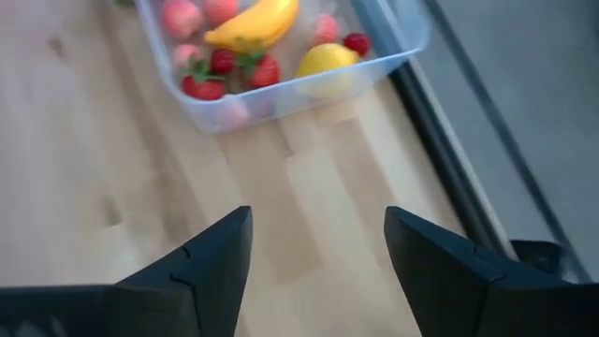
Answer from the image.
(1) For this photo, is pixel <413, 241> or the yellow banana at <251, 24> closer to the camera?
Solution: Pixel <413, 241>
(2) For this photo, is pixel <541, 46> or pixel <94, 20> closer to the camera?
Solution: Pixel <94, 20>
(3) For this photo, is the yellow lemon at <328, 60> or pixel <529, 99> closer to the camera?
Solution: The yellow lemon at <328, 60>
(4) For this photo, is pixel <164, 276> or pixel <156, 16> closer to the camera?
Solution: Pixel <164, 276>
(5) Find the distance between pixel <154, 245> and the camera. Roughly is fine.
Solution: 227 mm
